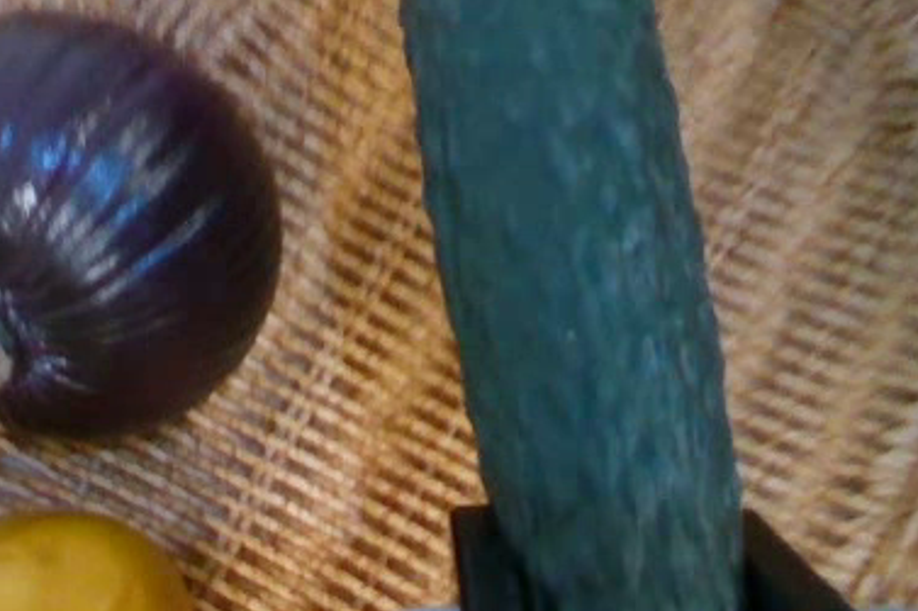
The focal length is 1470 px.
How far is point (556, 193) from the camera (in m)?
0.154
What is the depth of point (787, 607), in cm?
14.6
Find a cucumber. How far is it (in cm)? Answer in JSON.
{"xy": [556, 176], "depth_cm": 15.5}
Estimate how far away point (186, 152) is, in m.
0.261
